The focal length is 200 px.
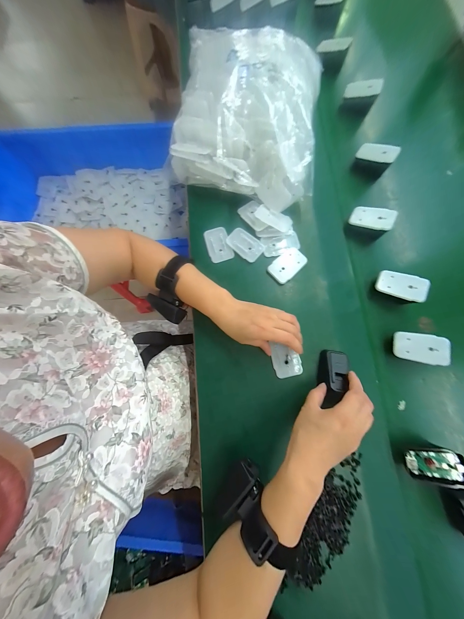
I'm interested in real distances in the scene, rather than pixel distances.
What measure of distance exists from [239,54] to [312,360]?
52.1 cm

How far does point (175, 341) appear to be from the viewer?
0.42 m

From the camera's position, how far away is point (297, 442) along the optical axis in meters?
0.24

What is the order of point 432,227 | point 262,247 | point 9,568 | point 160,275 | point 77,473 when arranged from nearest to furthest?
point 9,568 → point 77,473 → point 160,275 → point 262,247 → point 432,227

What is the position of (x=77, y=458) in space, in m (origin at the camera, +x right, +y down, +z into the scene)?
(-0.128, 0.124, 0.163)

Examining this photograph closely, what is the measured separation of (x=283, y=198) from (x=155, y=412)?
42.9 centimetres

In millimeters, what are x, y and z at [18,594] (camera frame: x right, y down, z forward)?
(-130, 173, 119)

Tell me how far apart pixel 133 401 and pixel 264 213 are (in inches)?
14.22

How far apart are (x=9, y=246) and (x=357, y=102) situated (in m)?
0.63

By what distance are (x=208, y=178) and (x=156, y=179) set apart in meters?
0.39

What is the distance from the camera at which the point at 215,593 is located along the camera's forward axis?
207 mm

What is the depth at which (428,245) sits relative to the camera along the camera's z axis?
0.58 metres

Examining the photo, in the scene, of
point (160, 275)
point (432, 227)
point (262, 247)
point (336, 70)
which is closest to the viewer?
point (160, 275)

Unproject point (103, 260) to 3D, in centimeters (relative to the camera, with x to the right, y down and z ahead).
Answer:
(-17.7, -6.8, 27.0)

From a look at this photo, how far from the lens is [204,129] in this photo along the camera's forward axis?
33.4 centimetres

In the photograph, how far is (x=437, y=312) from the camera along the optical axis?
57.6 centimetres

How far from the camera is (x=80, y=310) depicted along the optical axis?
0.19 m

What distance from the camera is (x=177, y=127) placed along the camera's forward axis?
0.34 m

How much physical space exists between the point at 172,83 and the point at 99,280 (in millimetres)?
1440

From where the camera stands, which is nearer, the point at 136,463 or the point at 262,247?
the point at 136,463

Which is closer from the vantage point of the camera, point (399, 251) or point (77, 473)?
point (77, 473)

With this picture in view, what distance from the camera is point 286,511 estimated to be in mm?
210

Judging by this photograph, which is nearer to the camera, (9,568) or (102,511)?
(9,568)
